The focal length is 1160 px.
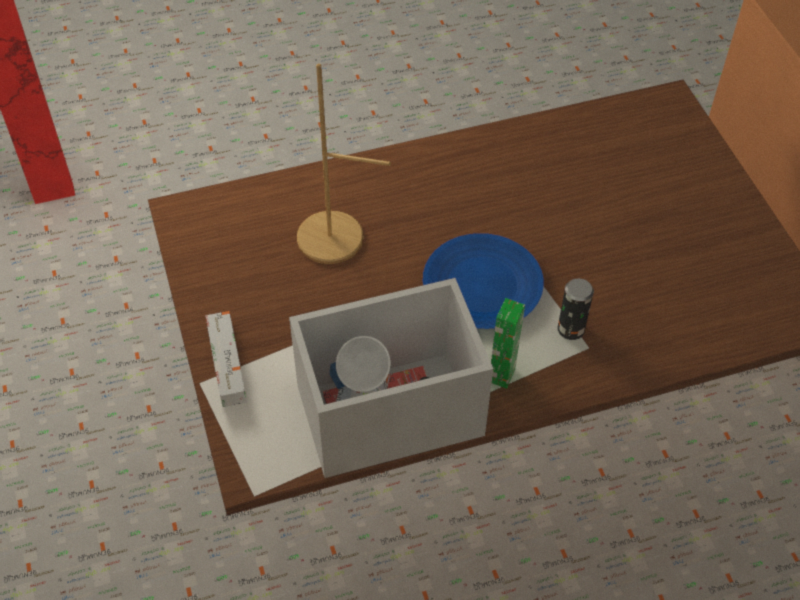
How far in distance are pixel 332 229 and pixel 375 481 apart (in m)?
0.828

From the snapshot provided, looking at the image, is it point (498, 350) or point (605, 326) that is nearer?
point (498, 350)

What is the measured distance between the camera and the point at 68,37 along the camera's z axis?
3.947 metres

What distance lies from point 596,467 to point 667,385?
2.749 ft

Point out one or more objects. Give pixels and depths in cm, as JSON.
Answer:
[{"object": "plate", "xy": [487, 274], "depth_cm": 232.0}, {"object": "box", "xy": [506, 341], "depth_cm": 204.7}]

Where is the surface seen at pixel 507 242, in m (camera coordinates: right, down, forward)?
(0.218, -0.117, 2.352)

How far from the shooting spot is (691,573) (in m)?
2.792

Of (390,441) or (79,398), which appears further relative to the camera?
(79,398)

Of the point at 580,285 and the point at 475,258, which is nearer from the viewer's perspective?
the point at 580,285

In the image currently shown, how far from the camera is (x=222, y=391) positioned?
210.9cm

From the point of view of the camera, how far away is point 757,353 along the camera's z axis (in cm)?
221.4

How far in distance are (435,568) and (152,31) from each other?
2169mm

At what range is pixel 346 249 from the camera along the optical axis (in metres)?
2.344

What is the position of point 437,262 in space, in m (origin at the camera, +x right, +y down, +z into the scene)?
(0.075, -0.075, 2.324)

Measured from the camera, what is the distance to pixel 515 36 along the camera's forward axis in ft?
13.001

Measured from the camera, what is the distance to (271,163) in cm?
359.8

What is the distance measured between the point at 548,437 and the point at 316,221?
98.8cm

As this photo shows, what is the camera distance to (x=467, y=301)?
7.477 feet
